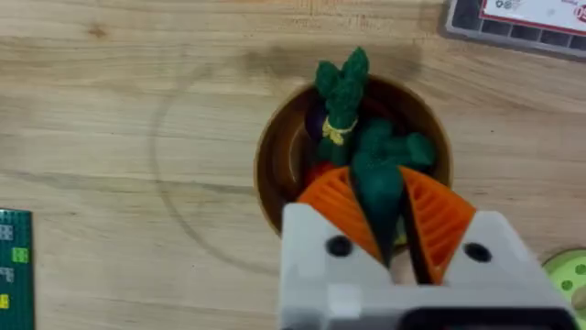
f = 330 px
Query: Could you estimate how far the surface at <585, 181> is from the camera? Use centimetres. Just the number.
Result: 31.7
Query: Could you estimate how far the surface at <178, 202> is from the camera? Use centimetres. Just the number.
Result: 35.1
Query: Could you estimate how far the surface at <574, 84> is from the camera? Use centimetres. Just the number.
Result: 30.7
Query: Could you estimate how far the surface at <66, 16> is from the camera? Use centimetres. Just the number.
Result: 33.5
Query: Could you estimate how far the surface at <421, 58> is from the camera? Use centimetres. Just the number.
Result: 31.5
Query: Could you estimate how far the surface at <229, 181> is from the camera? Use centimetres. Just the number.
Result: 34.4
